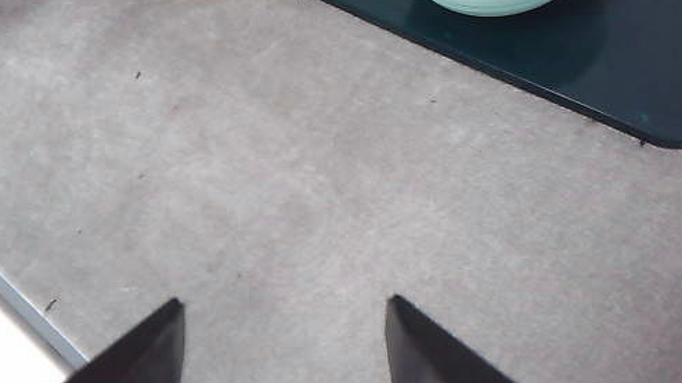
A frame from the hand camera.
### Would moving right or moving left take the gripper toward the tray seen at <617, 51>? Format: JSON
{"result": "right"}

### Should the gripper move down or up in the image if it needs to close in on the tray seen at <617, 51>? Format: JSON
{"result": "up"}

### Does the gripper undershoot the tray seen at <617, 51> with its fingertips when it advances 0.4 meters in its pointing direction? Format: JSON
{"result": false}

